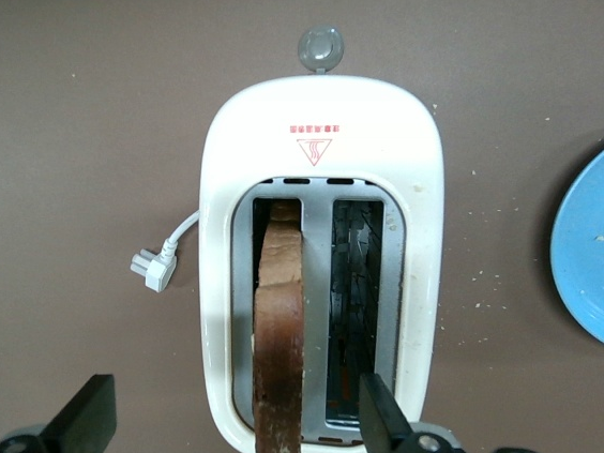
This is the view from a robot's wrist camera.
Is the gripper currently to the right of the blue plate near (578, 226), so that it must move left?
No.

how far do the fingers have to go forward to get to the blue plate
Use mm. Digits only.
173

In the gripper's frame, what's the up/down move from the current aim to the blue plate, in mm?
up by 47

